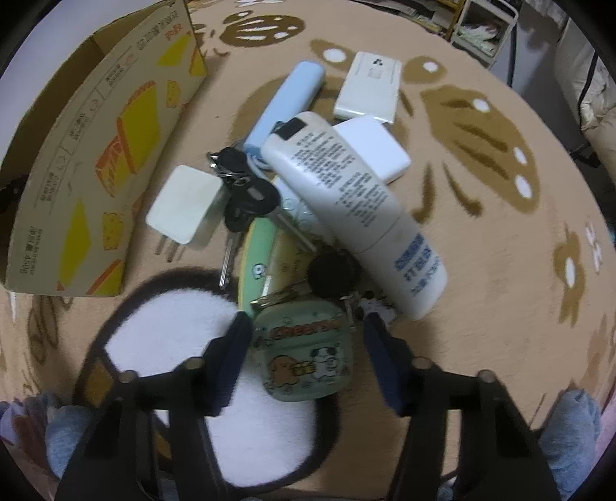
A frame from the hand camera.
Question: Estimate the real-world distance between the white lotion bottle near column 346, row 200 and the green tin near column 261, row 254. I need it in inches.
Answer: 2.4 in

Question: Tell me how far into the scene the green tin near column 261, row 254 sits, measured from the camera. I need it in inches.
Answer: 5.7 in

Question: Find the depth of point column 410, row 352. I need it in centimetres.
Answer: 8.3 cm

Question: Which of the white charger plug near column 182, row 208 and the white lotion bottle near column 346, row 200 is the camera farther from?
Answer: the white charger plug

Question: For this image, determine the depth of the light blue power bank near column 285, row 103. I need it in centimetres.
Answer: 15.2 cm

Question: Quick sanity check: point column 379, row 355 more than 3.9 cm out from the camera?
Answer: yes

